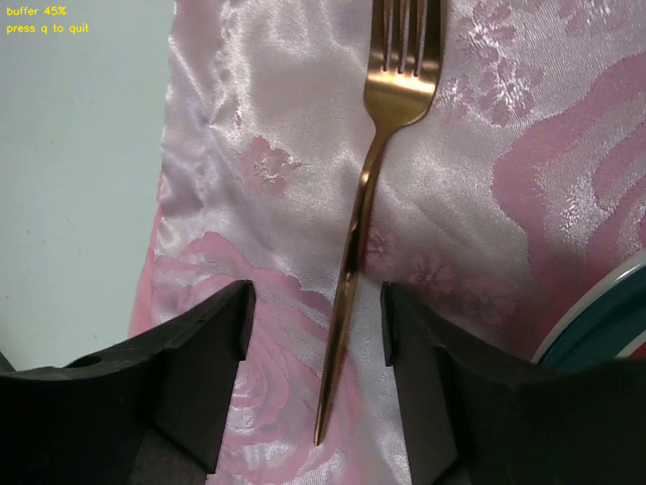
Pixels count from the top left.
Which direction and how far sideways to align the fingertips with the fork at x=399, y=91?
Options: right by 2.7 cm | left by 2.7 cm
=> right by 2.7 cm
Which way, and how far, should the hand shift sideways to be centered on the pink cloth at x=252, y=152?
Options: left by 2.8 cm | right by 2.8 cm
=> left by 2.8 cm
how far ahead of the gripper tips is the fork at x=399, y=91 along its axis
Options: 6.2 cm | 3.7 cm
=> 3.7 cm
